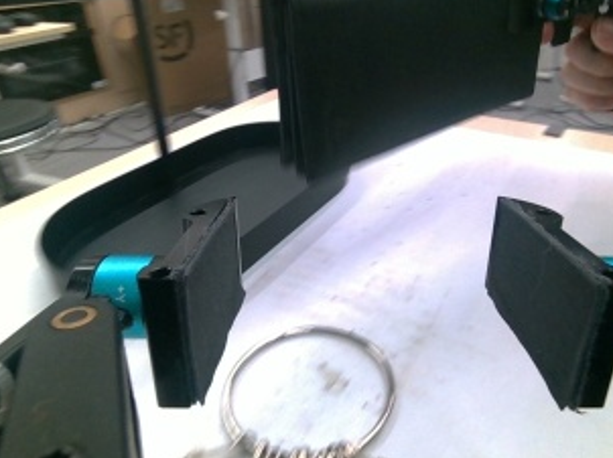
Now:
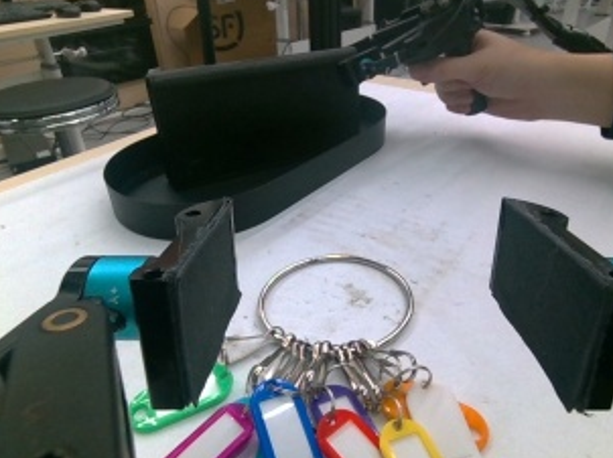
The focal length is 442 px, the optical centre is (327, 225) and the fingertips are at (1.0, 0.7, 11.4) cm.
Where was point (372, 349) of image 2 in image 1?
[354, 455]
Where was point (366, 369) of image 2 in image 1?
out of view
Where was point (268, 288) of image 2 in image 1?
[234, 377]
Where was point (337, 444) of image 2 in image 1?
out of view
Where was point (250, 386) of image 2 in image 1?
out of view
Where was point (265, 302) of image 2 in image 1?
[231, 396]
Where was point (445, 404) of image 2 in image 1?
out of view
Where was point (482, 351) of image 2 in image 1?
[472, 442]
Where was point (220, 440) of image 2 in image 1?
out of view
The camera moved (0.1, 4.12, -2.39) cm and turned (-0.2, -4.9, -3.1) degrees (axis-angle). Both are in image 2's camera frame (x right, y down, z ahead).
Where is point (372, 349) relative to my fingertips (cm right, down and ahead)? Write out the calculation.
Match in image 1: (354, 455)
Lens distortion: small
Corrected for the turn = (354, 455) rotated by (0.2, 4.9, 3.1) degrees = (380, 457)
Parallax in y = 457 − 349 = 108 px
Pixels from centre = 457 − 225 = 232 px
Depth = (focal length × move down − pixels from centre × move ahead) / parallax = (442 × 4.12 − 232 × (-2.39)) / 108 = (1821.04 − (-554.48)) / 108 = 2375.52 / 108 = 22.0 cm
Right of the camera = (x − centre x) × depth / focal length = (372 − 327) × 22.0 / 442 = 2.2 cm
Down from the camera = (y − centre y) × depth / focal length = (349 − 225) × 22.0 / 442 = 6.2 cm
From the fingertips = (right, down, depth) − fingertips = (2.2, 6.2, 22.0) − (1.0, 0.7, 11.4) = (1.2, 5.5, 10.6) cm
Is that point where the fingertips would close? no
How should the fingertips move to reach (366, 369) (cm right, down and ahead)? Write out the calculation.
Match in image 1: out of view, so can't triangulate
Estimated depth ≈ 20.9 cm
Right of the camera = (x − centre x) × depth / focal length = (366 − 327) × 20.9 / 442 = 1.8 cm
Down from the camera = (y − centre y) × depth / focal length = (369 − 225) × 20.9 / 442 = 6.8 cm
From the fingertips = (right, down, depth) − fingertips = (1.8, 6.8, 20.9) − (1.0, 0.7, 11.4) = (0.8, 6.1, 9.5) cm
Is that point where the fingertips would close? no
